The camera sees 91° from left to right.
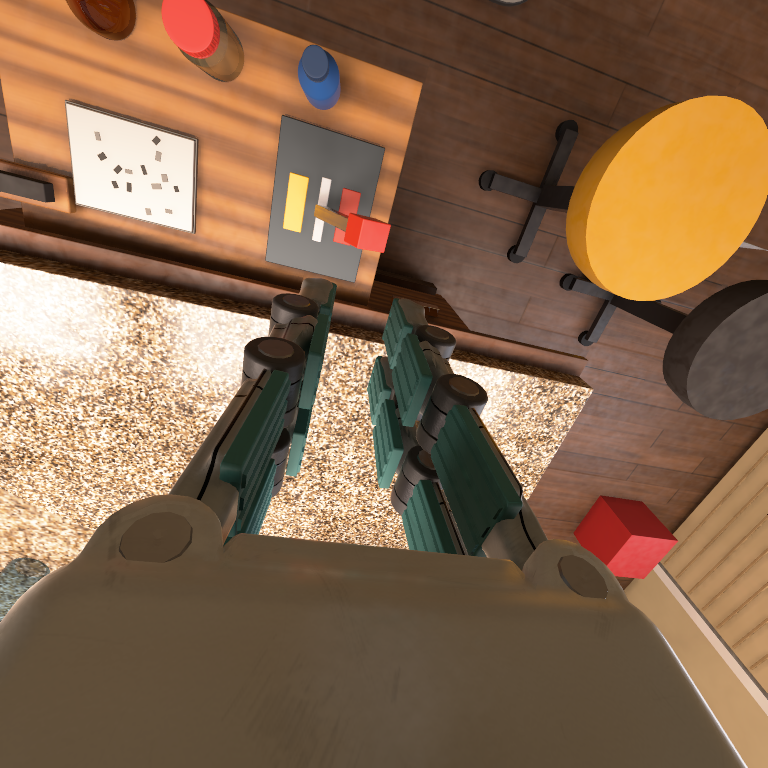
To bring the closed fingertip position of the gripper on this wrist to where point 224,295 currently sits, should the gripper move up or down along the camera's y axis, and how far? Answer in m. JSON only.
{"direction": "up", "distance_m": 0.149}

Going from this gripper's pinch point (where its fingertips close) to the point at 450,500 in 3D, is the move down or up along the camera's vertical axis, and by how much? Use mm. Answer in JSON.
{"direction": "down", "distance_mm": 36}

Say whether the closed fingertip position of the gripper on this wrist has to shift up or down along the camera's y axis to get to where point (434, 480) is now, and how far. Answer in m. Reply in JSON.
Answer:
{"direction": "down", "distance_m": 0.037}

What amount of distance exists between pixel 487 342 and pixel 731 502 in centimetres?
250.0

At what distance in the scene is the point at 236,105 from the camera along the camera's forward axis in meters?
0.58

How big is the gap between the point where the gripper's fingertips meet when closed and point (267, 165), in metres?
0.62

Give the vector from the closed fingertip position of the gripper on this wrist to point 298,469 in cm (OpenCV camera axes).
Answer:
(-1.6, 3.6, -2.7)

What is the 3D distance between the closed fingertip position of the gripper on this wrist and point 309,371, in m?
0.05

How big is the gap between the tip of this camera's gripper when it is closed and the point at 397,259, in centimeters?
148.1

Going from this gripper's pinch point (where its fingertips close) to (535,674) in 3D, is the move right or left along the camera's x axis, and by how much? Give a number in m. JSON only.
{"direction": "right", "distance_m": 0.030}

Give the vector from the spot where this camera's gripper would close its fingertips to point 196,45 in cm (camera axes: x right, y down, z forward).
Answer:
(-21.2, -39.6, 29.8)

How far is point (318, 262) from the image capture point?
697mm

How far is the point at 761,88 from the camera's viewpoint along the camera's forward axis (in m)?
1.36

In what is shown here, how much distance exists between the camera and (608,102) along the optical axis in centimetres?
133.8

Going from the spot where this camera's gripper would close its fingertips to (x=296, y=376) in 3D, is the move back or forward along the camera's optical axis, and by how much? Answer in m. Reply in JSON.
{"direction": "back", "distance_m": 0.056}

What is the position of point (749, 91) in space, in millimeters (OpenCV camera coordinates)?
(1332, -1066, 1359)

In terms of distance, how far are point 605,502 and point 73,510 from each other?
8.350ft

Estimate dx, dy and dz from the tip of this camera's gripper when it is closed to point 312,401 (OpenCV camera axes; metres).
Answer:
(-0.008, 0.013, -0.041)

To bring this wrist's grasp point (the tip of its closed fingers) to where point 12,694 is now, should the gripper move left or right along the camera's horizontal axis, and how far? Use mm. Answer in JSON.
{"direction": "left", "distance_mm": 19}

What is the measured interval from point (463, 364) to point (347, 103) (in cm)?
47.3
